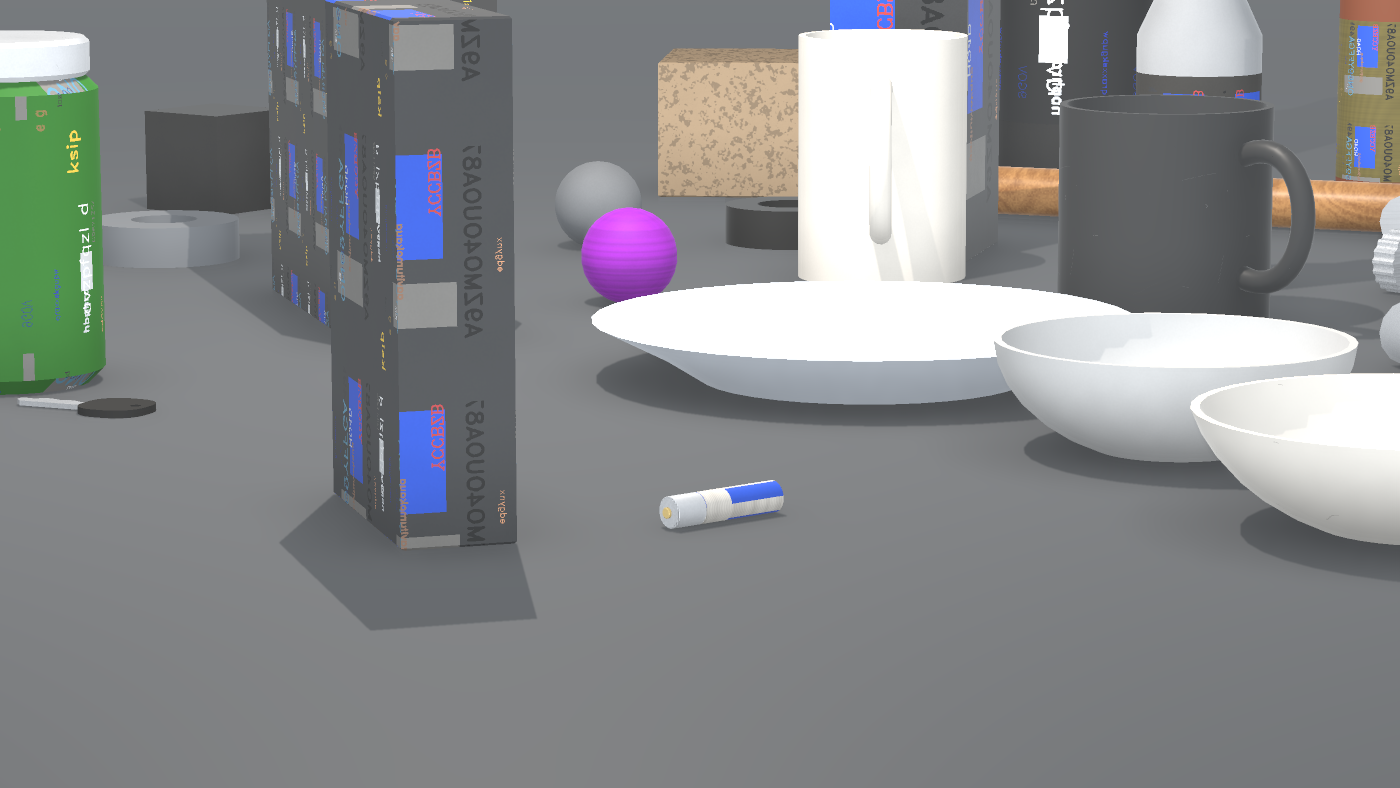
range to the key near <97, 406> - 147 cm
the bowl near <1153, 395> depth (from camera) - 133 cm
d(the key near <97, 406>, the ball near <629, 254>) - 33 cm
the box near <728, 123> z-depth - 214 cm
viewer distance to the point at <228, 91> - 278 cm
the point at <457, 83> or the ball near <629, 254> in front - The point at <457, 83>
